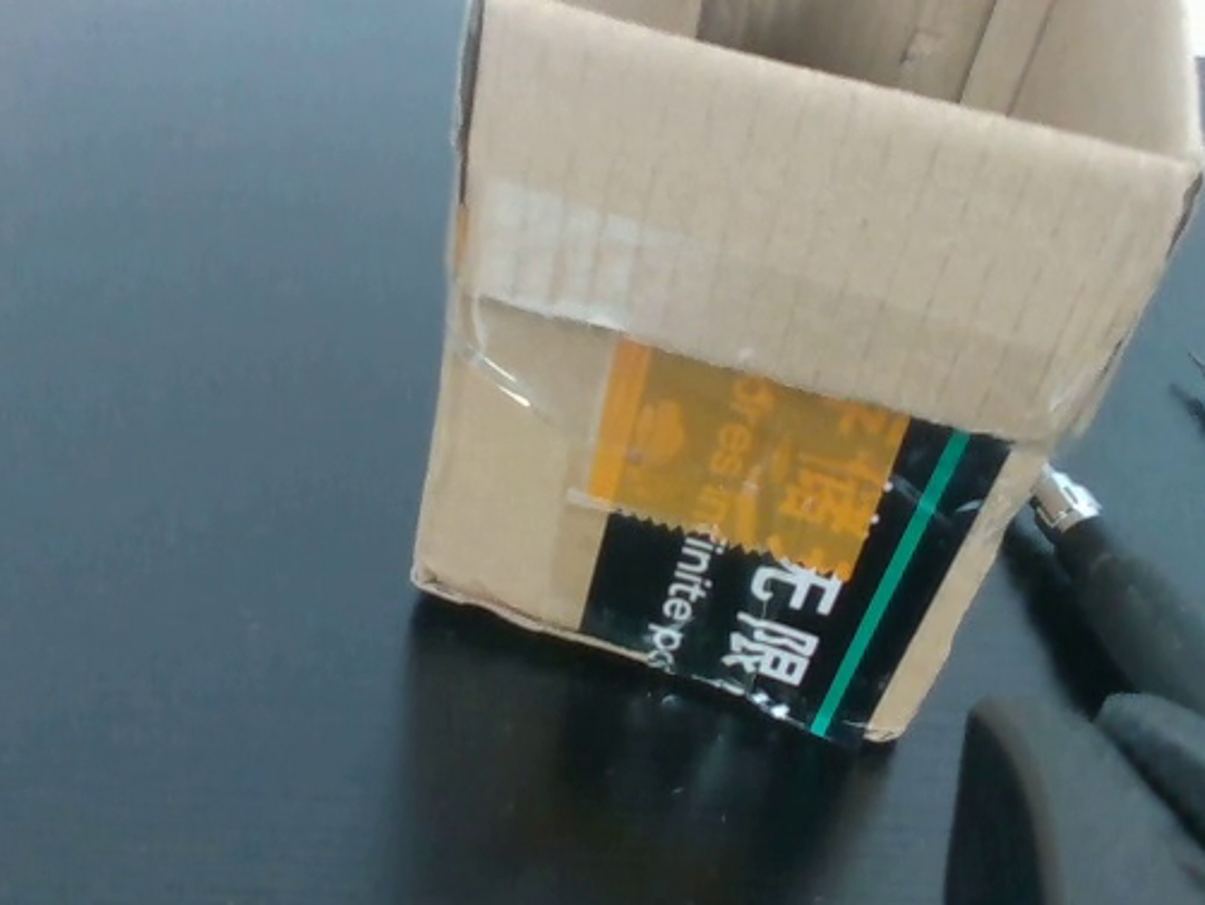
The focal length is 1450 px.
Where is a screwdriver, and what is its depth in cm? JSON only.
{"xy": [1165, 651], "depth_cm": 29.8}
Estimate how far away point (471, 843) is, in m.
0.26
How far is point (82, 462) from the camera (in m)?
0.32
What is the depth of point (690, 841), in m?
0.27
